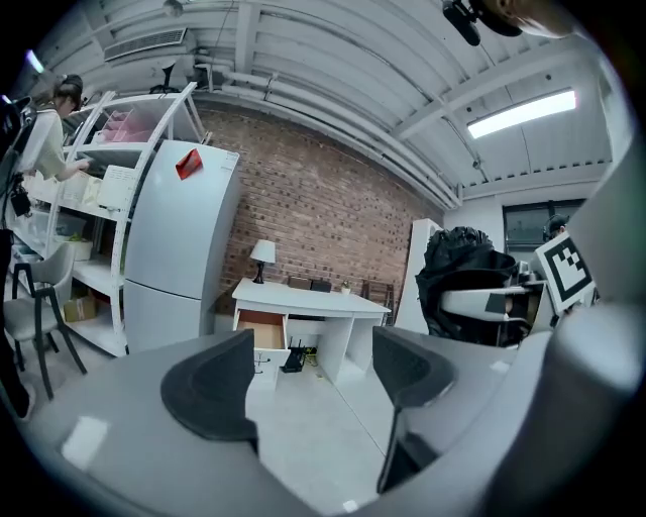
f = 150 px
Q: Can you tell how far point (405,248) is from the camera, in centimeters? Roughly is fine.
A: About 218 centimeters.
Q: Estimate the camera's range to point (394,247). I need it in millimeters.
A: About 2067 millimeters.
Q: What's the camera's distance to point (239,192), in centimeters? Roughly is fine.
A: About 113 centimeters.
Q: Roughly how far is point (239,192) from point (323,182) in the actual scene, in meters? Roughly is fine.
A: About 0.90 meters.
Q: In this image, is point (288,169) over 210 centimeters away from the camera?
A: No.
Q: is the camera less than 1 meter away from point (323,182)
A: No.
